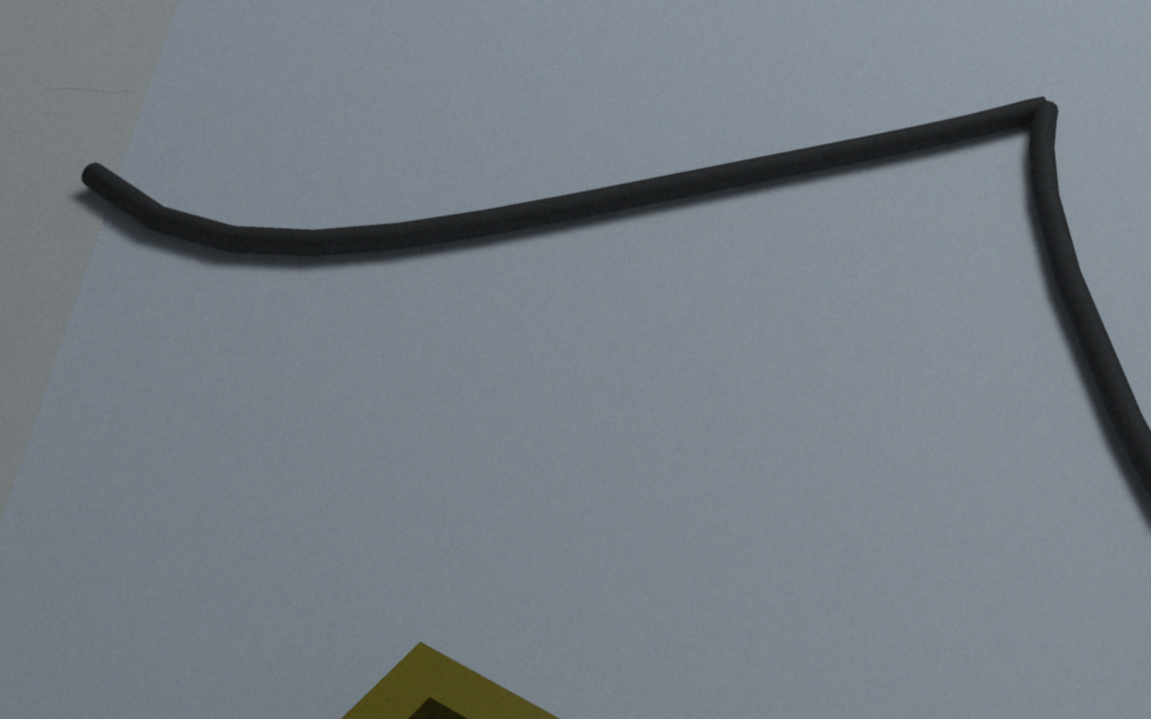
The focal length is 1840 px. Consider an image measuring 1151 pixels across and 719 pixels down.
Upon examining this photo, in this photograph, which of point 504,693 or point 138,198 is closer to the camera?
point 504,693

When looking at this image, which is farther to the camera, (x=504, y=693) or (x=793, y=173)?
(x=793, y=173)

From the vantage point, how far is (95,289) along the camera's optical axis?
328 millimetres

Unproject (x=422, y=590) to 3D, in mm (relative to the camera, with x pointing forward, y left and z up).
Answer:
(273, 23, -34)

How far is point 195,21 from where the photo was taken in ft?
1.330

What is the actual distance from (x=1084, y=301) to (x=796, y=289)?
51 mm

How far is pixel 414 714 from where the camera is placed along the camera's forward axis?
0.774 feet

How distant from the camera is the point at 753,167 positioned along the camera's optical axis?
35.7 cm

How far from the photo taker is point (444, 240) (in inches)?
13.38

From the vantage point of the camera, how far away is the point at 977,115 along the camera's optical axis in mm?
374

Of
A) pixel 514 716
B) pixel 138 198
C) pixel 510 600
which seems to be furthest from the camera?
pixel 138 198

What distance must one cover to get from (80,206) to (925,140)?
166mm

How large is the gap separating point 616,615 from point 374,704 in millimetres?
47

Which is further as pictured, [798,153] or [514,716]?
[798,153]

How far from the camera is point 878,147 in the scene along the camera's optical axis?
366 millimetres

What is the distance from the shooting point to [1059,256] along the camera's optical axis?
33.7 centimetres

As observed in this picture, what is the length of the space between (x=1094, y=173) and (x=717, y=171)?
0.077m

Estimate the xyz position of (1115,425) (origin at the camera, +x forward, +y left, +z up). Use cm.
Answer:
(30.3, -8.9, -1.1)

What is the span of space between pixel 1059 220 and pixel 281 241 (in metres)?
0.144

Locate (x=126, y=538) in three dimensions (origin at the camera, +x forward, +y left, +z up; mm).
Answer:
(279, 68, -27)

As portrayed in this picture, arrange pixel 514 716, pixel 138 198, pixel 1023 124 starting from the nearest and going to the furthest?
pixel 514 716 → pixel 138 198 → pixel 1023 124

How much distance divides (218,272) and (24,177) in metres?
0.051

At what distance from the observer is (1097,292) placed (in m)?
0.337
